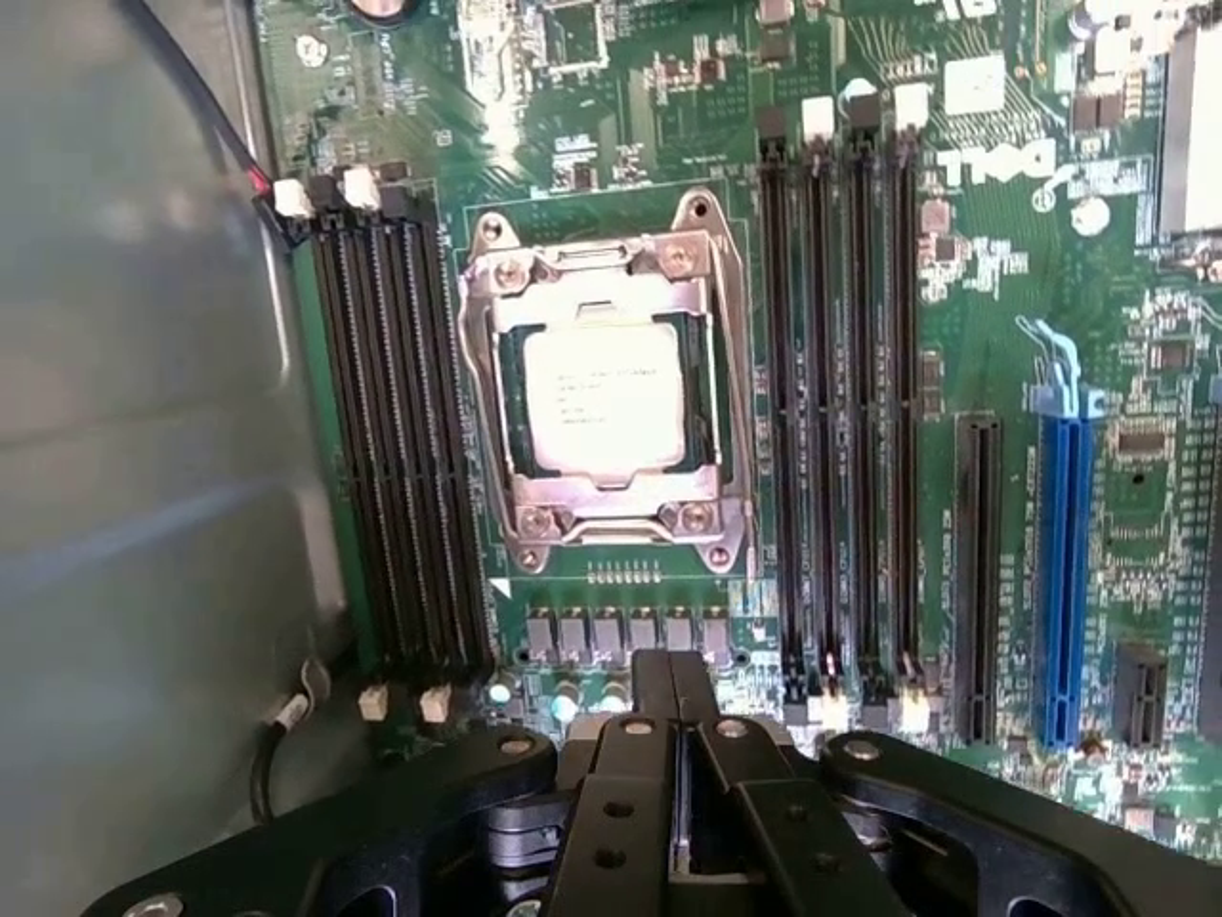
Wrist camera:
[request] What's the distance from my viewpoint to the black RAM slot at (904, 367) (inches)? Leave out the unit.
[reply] 7.5
